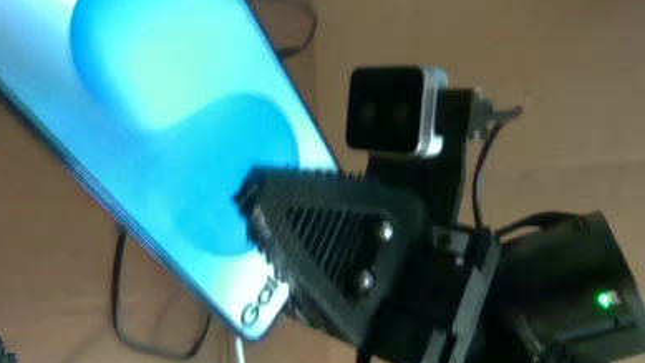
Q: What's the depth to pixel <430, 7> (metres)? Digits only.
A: 0.981
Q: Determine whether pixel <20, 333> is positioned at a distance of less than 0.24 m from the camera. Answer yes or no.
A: no
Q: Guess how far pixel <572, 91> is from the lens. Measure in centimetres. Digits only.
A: 91.0
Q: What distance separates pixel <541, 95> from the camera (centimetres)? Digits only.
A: 92.5
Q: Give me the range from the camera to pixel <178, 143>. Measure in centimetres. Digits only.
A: 15.5
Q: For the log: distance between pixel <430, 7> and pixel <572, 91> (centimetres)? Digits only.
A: 28.1
